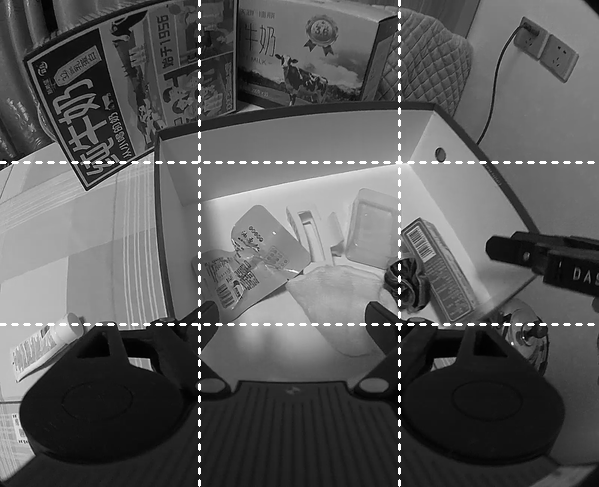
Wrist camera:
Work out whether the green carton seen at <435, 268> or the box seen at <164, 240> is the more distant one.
the green carton

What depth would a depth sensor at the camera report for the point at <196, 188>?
31.0 cm

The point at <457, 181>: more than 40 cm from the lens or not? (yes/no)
no

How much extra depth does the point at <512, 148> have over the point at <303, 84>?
15.6 cm

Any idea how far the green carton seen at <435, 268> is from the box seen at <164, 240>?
25.2 cm

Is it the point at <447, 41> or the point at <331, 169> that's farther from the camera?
the point at <447, 41>

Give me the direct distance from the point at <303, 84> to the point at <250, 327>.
34.7 cm

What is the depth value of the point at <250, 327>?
26.2 cm

